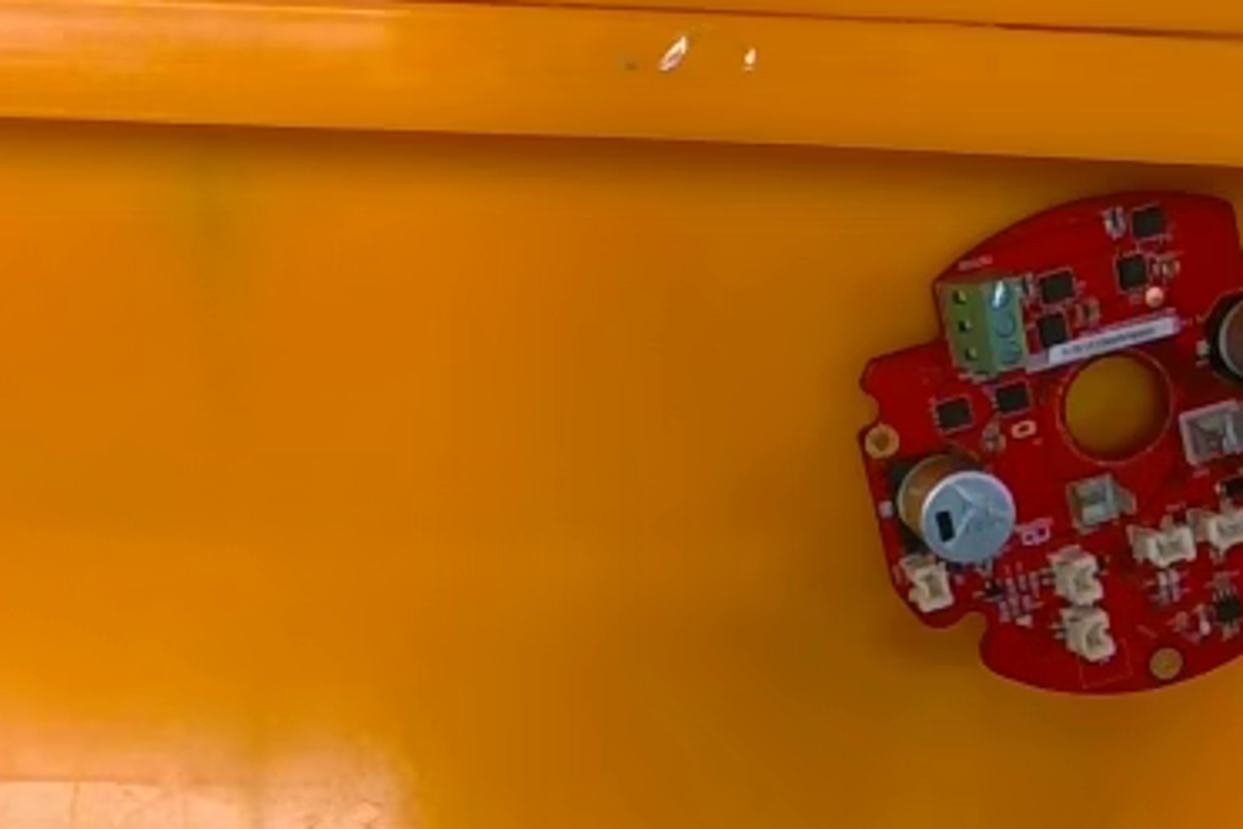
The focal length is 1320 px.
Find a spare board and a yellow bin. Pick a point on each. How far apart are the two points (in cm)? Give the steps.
Spare board: at (1114, 439), depth ≈ 24.0 cm
Yellow bin: at (409, 553), depth ≈ 24.7 cm
Offset across the image ≈ 13.2 cm
Depth offset = 24.7 − 24.0 = 0.7 cm
Straight-line distance = √(offset across the image² + depth offset²) = √(13.2² + 0.7²) = 13.2 cm
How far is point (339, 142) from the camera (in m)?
0.221
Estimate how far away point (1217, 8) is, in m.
0.156
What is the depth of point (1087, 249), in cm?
22.8
